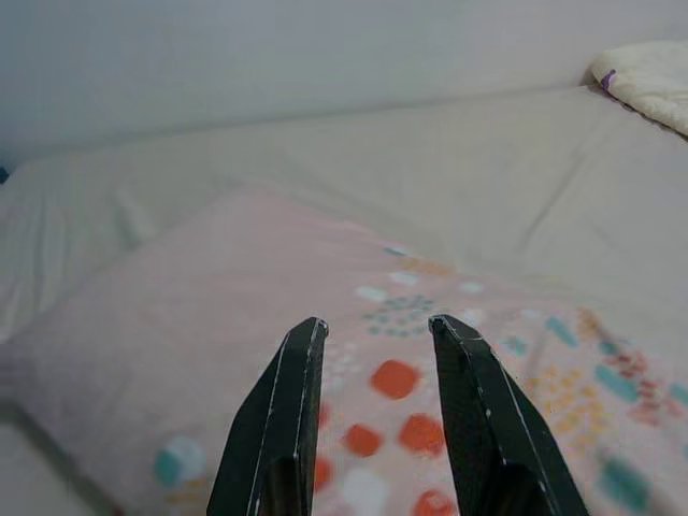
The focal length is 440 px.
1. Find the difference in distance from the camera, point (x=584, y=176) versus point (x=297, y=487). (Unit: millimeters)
About 694 millimetres.
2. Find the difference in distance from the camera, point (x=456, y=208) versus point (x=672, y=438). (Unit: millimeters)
About 400 millimetres.
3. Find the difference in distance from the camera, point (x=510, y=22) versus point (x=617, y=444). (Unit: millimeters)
About 600 millimetres.
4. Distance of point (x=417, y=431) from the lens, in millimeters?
About 274 millimetres.
